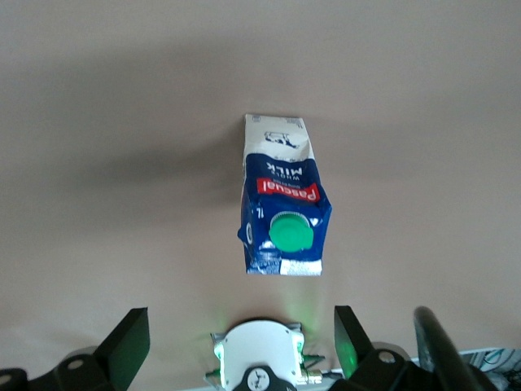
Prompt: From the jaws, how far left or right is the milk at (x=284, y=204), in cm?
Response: right: 3.0

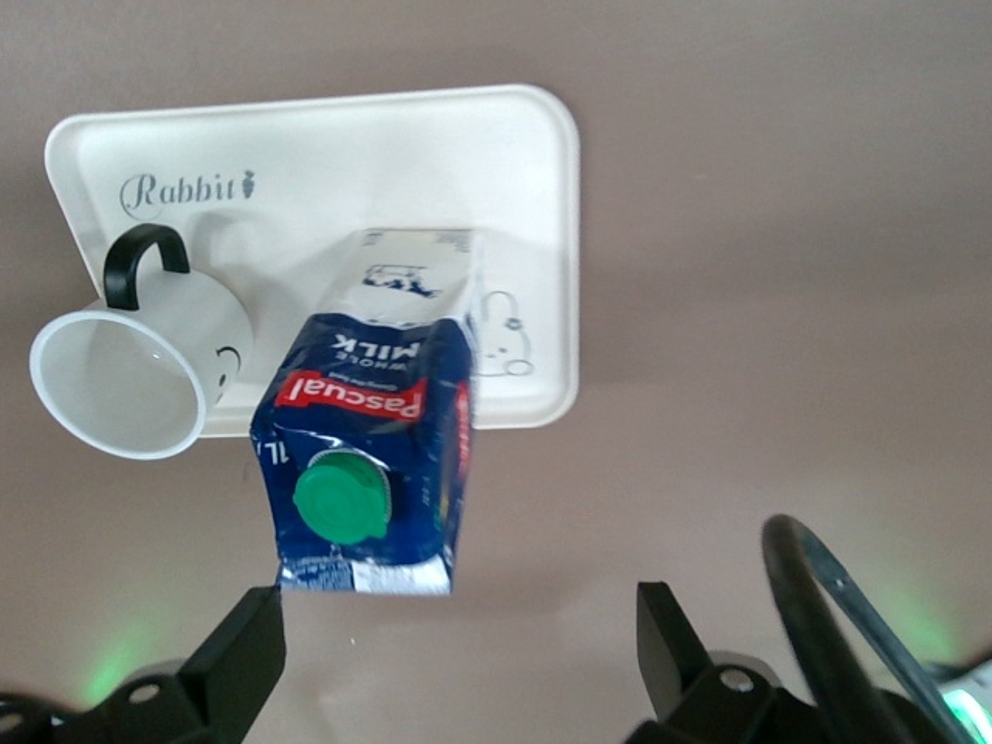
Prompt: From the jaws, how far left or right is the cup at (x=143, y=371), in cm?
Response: left: 21.8

